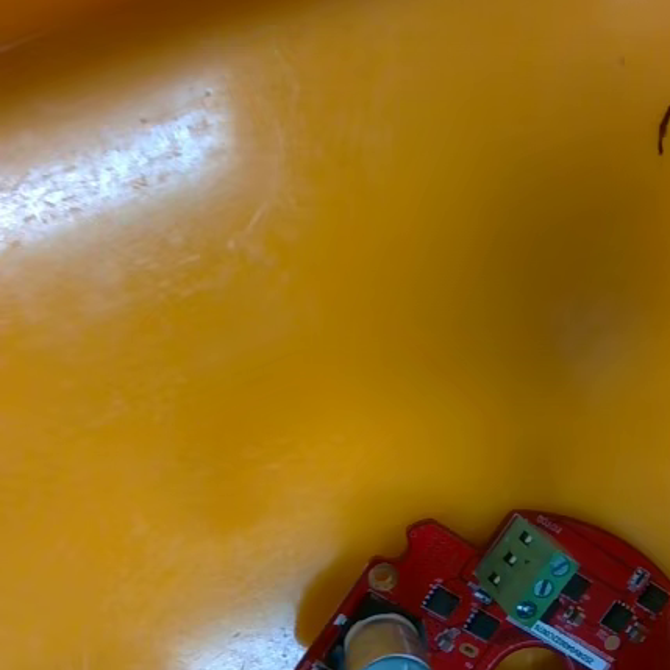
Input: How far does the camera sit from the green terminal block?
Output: roughly 11.2 cm
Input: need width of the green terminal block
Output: roughly 1.6 cm
